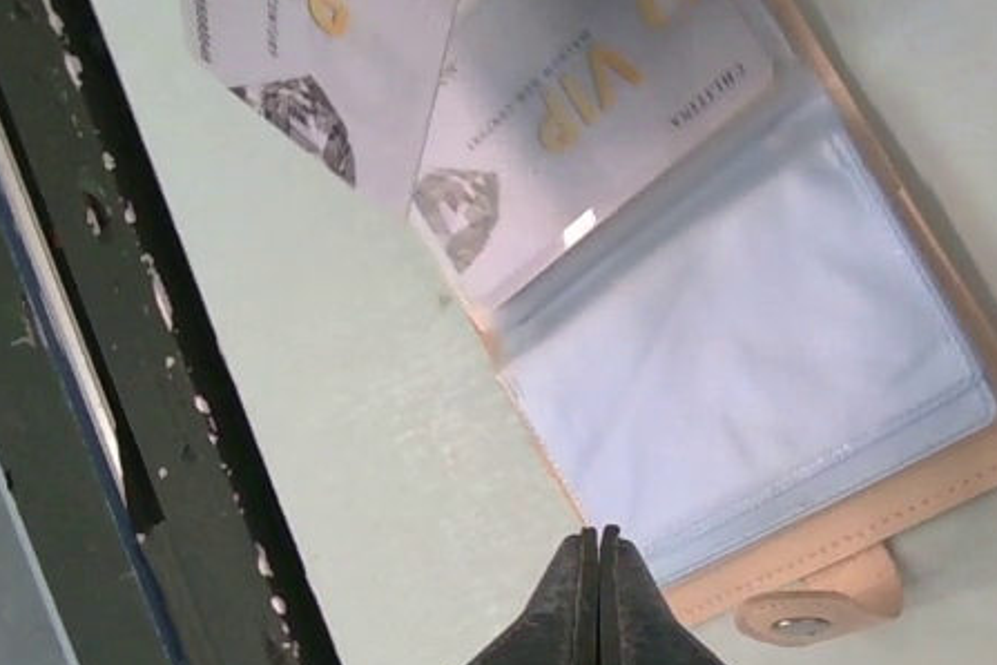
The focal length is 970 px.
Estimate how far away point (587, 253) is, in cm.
20.9
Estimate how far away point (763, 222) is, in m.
0.189
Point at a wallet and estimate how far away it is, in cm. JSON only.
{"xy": [761, 376], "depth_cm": 19.7}
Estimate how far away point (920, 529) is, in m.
0.198
